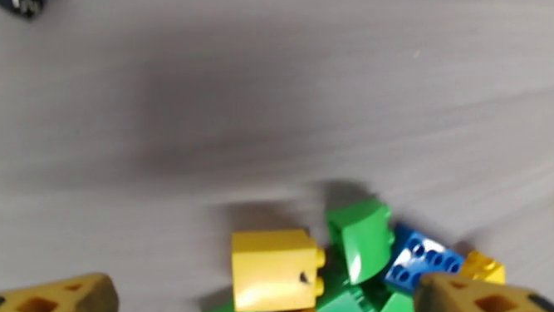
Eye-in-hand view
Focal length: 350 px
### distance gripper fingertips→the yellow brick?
The gap from the gripper tips to the yellow brick is around 6.1 centimeters.

